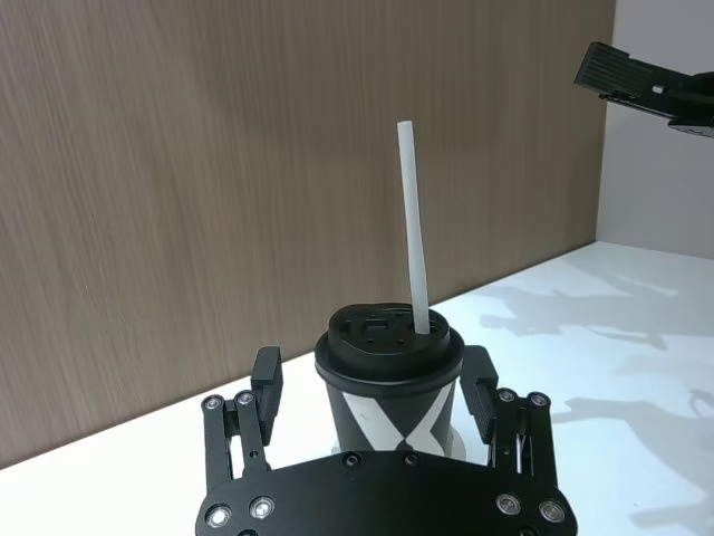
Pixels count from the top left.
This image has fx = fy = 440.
How far off is the cup from whoever took this picture? Use a full sentence.
The cup has a depth from the camera of 23.0 centimeters.

